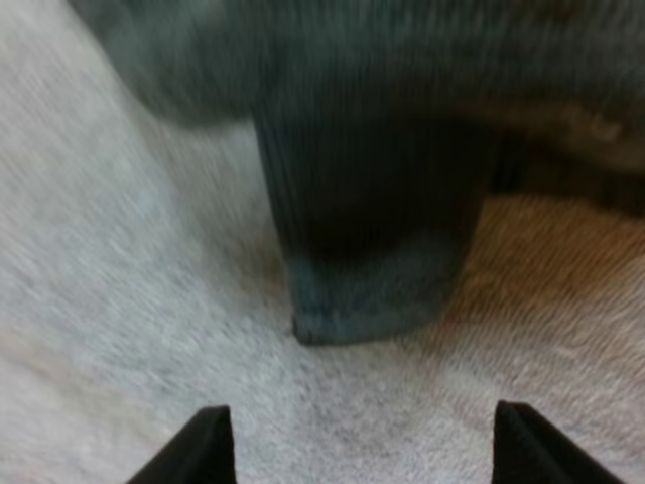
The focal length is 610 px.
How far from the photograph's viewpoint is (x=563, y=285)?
0.697ft

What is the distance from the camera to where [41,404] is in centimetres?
24.3

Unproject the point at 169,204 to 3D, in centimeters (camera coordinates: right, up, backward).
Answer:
(-5.9, 1.7, -22.6)

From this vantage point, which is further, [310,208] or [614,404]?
[614,404]

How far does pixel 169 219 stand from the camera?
22.6 cm

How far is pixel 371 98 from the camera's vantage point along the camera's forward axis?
0.14 metres

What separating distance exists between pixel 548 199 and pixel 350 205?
0.09m

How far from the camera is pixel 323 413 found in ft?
0.74

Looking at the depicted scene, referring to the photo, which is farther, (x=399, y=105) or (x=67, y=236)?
(x=67, y=236)

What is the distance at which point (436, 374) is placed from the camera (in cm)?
21.6

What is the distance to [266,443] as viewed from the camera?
23.0 centimetres

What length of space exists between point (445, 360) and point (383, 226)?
8.2 centimetres

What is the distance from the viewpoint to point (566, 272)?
0.21 m

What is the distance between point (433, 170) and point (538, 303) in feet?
0.29

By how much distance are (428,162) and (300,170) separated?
0.103 ft

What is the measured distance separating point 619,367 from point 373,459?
3.61 inches

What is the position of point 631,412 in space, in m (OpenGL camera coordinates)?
(0.103, -0.055, -0.211)

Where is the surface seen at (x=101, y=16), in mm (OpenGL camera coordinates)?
(-81, 83, -219)

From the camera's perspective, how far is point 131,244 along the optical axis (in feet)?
0.75

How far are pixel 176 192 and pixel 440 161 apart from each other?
0.11 m
